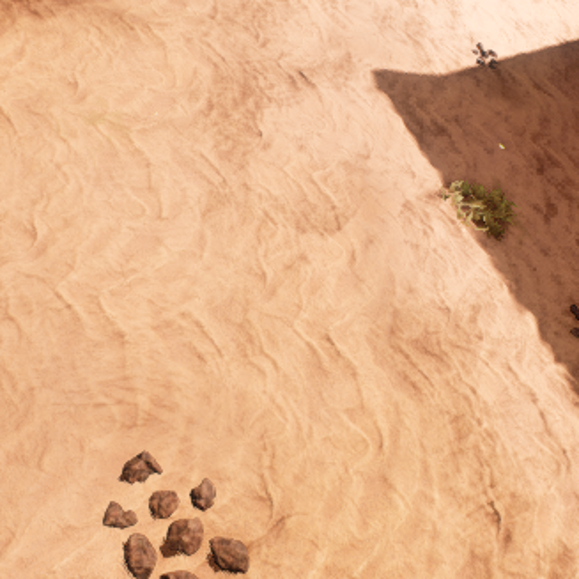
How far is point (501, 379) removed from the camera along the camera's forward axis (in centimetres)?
396

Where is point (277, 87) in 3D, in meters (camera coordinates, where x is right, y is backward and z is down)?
(-0.11, -4.91, -1.77)

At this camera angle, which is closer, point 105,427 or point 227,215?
point 105,427

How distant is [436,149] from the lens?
5.30 m

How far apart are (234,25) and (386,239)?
8.49ft

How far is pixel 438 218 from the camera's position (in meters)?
4.72

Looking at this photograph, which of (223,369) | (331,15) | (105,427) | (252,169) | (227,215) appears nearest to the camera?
(105,427)

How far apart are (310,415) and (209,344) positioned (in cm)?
71

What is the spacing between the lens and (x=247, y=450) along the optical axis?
3.00 metres

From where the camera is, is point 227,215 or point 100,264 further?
point 227,215

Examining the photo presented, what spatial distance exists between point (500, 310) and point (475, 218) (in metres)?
0.89

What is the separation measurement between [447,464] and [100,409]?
2.03m

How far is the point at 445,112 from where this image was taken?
18.8ft

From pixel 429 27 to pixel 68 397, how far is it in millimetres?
6047

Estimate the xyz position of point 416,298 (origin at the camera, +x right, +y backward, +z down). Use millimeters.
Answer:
(910, -4092, 60)

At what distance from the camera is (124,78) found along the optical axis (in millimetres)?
4252

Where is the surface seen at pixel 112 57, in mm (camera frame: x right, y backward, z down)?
(-1386, -4341, -1814)

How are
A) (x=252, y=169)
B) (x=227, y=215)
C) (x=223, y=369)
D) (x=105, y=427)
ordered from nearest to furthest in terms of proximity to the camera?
(x=105, y=427)
(x=223, y=369)
(x=227, y=215)
(x=252, y=169)

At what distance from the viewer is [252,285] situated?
361cm

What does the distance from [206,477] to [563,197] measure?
180 inches

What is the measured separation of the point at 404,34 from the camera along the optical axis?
6406 mm

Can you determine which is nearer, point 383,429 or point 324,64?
point 383,429

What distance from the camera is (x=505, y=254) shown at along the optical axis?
4.79 m
